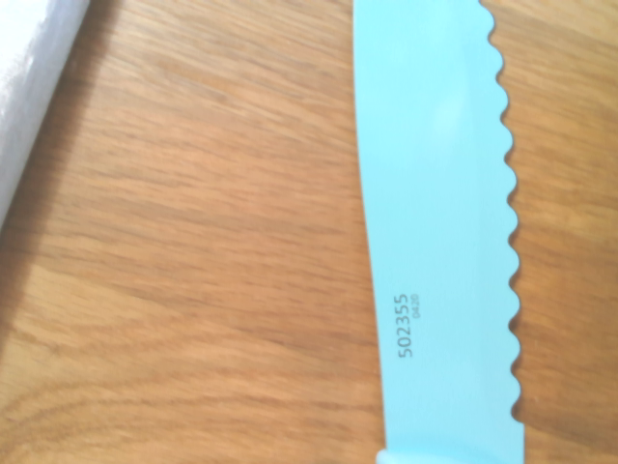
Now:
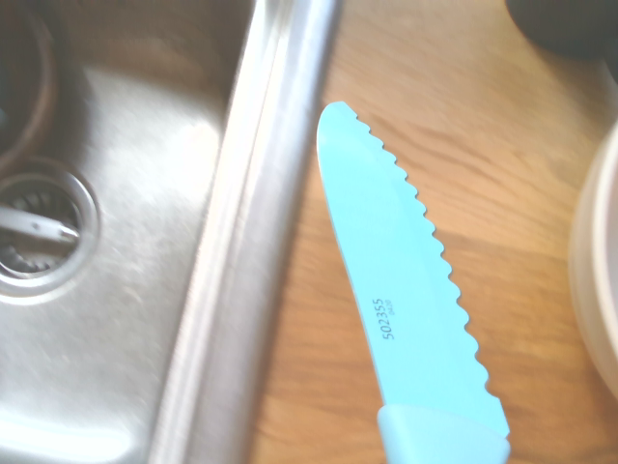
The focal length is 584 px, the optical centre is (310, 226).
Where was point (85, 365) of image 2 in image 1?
out of view
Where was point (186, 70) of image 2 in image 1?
out of view
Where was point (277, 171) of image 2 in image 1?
out of view
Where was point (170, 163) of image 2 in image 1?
out of view
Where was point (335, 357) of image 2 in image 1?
[190, 214]
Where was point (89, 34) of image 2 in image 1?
out of view
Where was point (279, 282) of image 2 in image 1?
[88, 60]
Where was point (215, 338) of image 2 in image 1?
out of view
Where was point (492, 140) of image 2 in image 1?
out of view
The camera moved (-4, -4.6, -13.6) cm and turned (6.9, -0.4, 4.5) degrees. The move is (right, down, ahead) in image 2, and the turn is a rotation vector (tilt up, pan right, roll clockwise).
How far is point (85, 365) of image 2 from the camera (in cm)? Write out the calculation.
Match in image 1: out of view, so can't triangulate
Depth by eye ≈ 45.3 cm
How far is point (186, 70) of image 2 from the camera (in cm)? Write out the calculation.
Match in image 1: out of view, so can't triangulate
Depth by eye ≈ 48.8 cm
